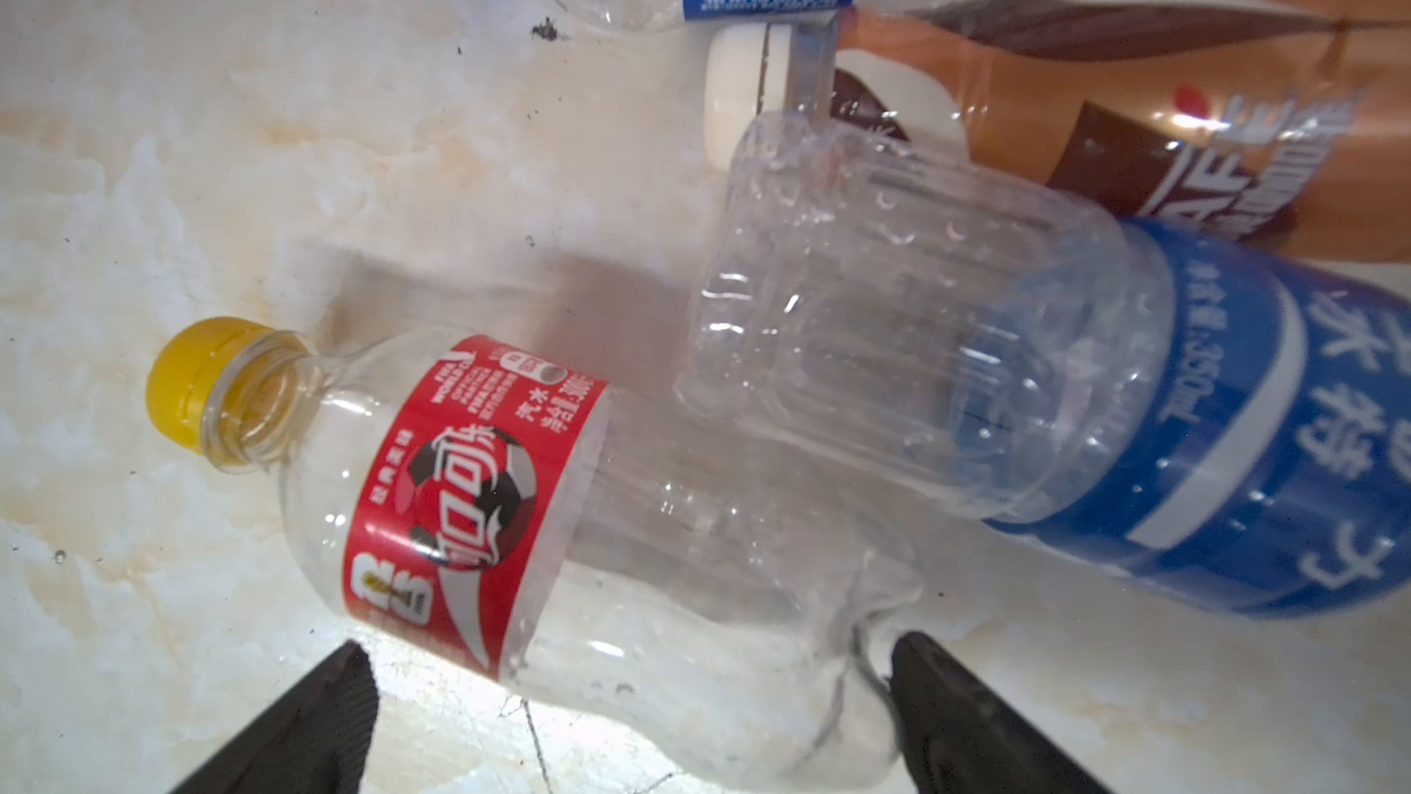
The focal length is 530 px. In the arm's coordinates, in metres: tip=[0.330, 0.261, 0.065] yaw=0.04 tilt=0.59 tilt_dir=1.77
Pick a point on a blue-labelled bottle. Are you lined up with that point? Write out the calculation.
Blue-labelled bottle: at (1136, 390)
Where the gripper would land: (644, 582)
Gap right in the picture ≈ 0.083 m
Gap up in the picture ≈ 0.045 m
Picture right, in the arm's axes = (cos(yaw), sin(yaw)) = (cos(0.04), sin(0.04)) = (0.999, 0.040)
Picture up, in the arm's axes = (-sin(yaw), cos(yaw)) = (-0.040, 0.999)
Move = gap right × picture right + gap up × picture up = 0.083 × (0.999, 0.040) + 0.045 × (-0.040, 0.999) = (0.081, 0.048) m
Target = tip + move = (0.330, 0.261) + (0.081, 0.048) = (0.411, 0.309) m
Length of the move = √(0.081² + 0.048²) = 0.094 m
Lined up (within 0.02 m)? 0.094 ≥ 0.02, so no
